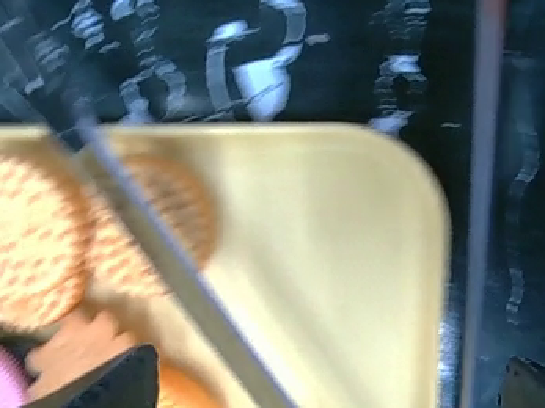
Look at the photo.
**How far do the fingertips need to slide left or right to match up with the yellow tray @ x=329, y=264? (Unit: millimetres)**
right: 2 millimeters

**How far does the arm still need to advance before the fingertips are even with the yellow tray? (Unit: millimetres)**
approximately 62 millimeters

